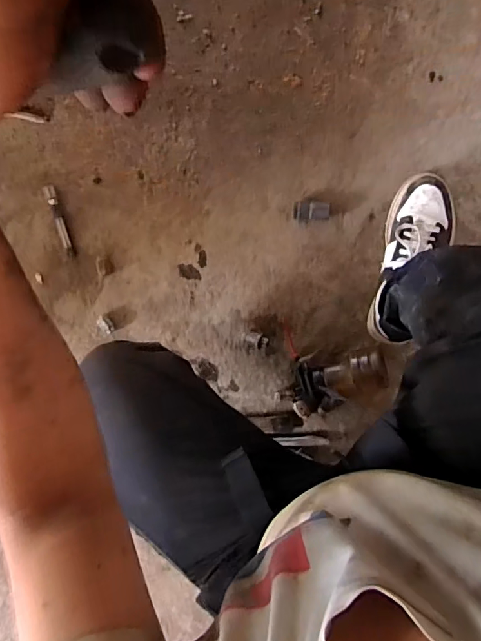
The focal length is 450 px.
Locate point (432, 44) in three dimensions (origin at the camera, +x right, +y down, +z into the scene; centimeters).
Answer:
(30.2, -43.6, 71.4)

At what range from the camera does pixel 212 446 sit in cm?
55.1

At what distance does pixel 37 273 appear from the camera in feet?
2.728

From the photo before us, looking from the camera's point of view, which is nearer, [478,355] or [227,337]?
[478,355]

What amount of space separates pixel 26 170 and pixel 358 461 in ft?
2.409

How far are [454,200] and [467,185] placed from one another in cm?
3.1

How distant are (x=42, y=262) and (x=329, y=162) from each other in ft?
1.776

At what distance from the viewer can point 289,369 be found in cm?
81.4

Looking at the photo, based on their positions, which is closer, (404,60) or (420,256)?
(420,256)

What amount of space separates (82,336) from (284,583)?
0.677 metres

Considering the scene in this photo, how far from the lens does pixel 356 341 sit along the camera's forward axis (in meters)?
0.796

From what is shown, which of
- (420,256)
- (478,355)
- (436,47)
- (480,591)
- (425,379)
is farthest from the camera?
(436,47)

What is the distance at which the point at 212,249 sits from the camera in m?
0.801

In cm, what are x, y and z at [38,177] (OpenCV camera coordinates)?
(-36.1, -25.6, 80.8)

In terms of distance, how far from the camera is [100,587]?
27.8 cm

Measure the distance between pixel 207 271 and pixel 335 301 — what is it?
23.2 centimetres

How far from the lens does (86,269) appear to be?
824 mm

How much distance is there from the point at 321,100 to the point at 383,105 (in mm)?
101

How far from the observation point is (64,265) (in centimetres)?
82.2

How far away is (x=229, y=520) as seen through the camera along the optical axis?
0.517 metres

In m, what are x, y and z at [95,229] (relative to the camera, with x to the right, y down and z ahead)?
(-0.261, -0.163, 0.816)

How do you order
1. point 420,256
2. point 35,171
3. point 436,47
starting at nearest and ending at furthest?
1. point 420,256
2. point 436,47
3. point 35,171

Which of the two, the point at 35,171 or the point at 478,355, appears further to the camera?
the point at 35,171
